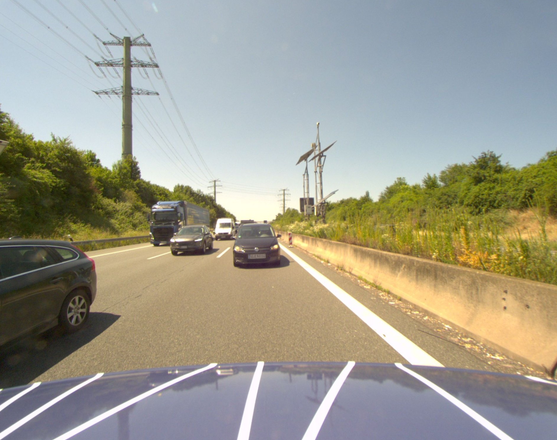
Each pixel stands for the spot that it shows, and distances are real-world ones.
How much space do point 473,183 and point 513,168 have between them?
13.3 ft

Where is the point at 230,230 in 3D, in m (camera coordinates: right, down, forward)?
(-5.44, 1.16, 29.36)

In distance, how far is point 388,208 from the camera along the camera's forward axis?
2102 inches

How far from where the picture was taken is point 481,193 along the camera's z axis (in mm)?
33600

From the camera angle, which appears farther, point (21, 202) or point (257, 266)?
point (21, 202)

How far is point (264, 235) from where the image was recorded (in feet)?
37.5

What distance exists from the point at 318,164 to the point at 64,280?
45.8 feet

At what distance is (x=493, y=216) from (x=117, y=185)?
4945cm

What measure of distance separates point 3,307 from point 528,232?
114 feet

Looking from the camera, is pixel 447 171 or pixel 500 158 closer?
pixel 500 158

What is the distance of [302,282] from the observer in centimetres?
761

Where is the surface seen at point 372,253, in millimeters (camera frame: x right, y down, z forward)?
(2501, 919, 7445)

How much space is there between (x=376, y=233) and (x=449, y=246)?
107 inches

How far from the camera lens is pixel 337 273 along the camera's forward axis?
880cm

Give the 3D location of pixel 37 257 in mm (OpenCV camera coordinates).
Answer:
(-3372, 526, 3499)

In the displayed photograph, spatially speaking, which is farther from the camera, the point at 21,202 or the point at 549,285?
the point at 21,202

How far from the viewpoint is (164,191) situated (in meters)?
63.4

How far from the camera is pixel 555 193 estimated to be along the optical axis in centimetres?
2588

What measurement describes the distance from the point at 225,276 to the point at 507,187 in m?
36.4

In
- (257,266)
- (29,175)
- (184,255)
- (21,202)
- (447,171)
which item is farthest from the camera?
(447,171)

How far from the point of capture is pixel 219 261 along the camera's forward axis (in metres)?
12.5

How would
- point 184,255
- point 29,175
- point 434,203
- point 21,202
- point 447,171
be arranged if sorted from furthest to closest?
point 447,171, point 434,203, point 29,175, point 21,202, point 184,255

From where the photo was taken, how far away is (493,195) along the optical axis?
32.9 m
